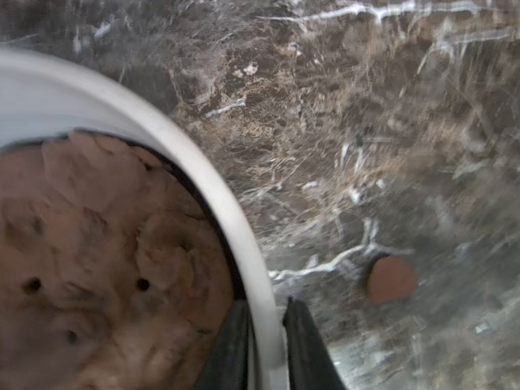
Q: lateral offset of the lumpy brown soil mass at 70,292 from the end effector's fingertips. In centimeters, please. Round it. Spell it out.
left: nine centimetres
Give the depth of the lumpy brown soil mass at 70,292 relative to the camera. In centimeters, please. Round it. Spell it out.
twelve centimetres
